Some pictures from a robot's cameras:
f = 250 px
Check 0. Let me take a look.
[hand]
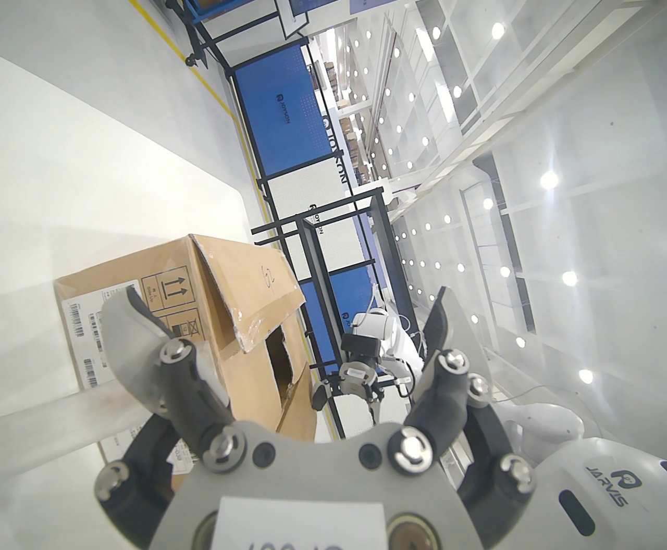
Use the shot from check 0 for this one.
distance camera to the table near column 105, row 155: 1.1 feet
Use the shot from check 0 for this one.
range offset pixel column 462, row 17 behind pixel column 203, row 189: 9.9 feet
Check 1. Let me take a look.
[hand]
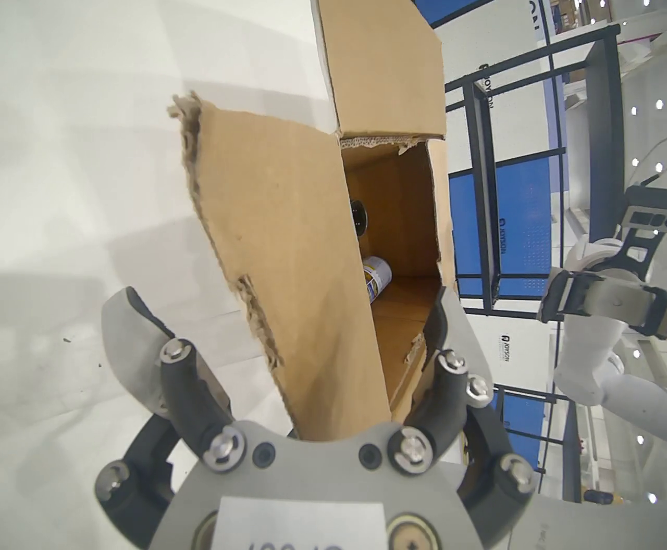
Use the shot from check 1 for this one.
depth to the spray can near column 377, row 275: 1.3 feet
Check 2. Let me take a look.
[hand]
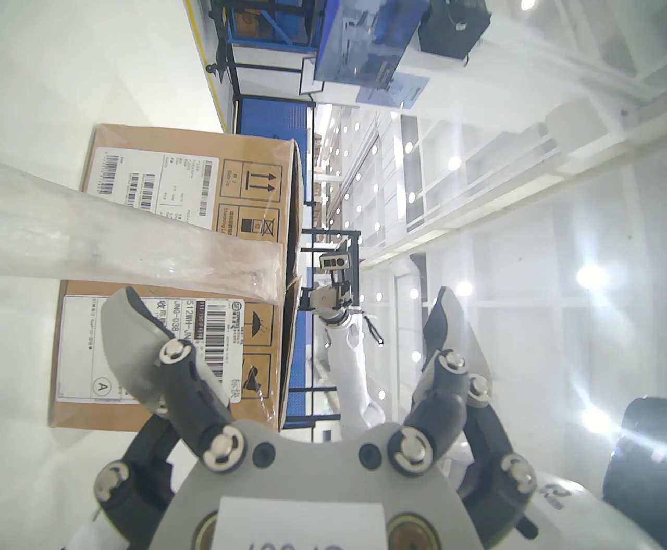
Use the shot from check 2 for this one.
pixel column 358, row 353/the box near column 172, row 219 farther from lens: pixel column 358, row 353
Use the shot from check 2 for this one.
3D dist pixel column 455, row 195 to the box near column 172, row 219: 18.9 feet
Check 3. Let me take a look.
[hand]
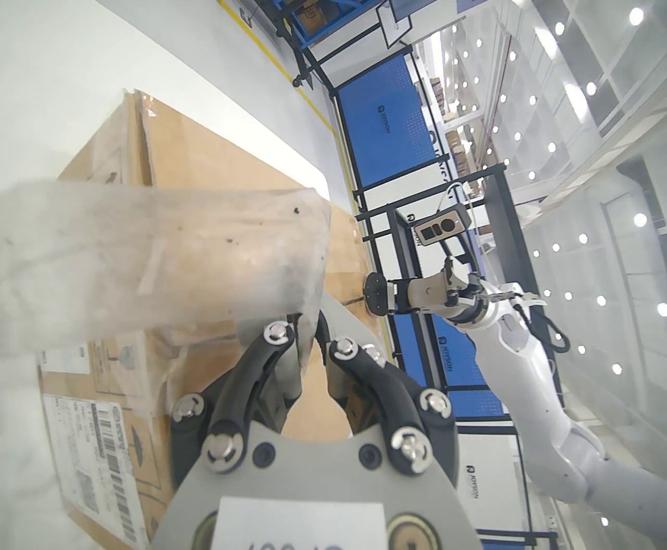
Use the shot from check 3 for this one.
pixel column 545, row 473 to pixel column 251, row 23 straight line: 10.1 feet
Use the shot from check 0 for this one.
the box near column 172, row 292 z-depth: 0.7 feet
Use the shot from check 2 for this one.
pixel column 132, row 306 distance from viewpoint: 0.3 feet
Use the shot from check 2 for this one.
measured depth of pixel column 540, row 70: 9.7 feet
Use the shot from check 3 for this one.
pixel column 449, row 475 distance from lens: 0.2 feet
